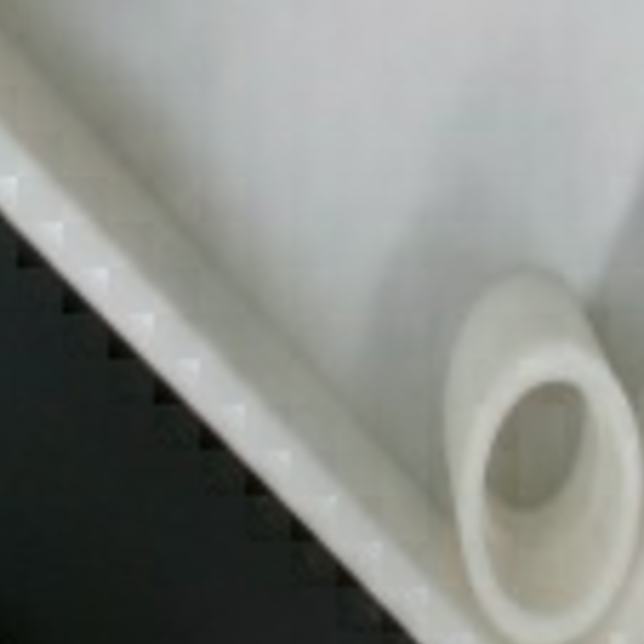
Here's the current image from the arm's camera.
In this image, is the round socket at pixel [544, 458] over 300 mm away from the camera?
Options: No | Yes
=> No
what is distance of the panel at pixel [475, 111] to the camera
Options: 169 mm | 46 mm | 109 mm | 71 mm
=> 169 mm
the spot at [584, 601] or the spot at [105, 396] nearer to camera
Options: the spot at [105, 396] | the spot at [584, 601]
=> the spot at [584, 601]
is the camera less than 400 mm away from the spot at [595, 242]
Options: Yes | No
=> Yes
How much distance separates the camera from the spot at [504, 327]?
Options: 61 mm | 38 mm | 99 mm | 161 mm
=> 161 mm
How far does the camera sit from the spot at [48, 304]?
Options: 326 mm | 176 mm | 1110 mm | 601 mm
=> 176 mm
